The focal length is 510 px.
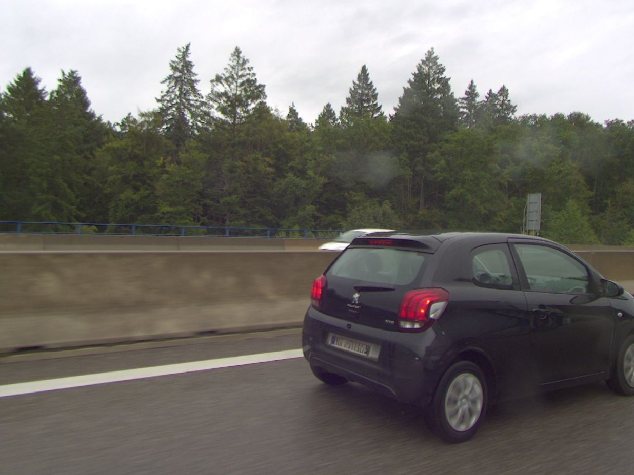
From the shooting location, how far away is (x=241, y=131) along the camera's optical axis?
5677 centimetres

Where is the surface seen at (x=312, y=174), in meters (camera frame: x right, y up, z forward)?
(-0.50, 6.64, 55.63)

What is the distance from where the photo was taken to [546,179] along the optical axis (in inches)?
3148

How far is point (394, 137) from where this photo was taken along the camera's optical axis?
266ft

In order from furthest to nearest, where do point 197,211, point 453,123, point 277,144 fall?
point 453,123 > point 277,144 > point 197,211

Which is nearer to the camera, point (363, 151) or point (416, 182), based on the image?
point (363, 151)

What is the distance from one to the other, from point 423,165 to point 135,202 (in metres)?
43.7

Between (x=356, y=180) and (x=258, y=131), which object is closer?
(x=258, y=131)

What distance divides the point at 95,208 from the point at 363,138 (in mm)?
36063

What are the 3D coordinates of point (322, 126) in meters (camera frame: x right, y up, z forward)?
(0.72, 14.46, 68.69)

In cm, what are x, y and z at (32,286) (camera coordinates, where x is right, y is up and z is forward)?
(-306, -51, 521)

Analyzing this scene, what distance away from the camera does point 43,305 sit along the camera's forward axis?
527 cm

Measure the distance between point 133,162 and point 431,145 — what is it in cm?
4412

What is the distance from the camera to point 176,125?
69.7 m

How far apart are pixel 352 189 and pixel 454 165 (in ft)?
48.5

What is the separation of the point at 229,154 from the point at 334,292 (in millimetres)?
62912

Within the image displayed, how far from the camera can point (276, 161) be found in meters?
69.2

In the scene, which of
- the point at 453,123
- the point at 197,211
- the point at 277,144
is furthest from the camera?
the point at 453,123

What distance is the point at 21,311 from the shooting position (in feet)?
16.9

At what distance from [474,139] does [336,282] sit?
71.8 m

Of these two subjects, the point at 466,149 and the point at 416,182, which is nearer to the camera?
the point at 466,149

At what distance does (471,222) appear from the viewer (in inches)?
2765

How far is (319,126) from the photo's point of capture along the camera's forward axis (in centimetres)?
6871
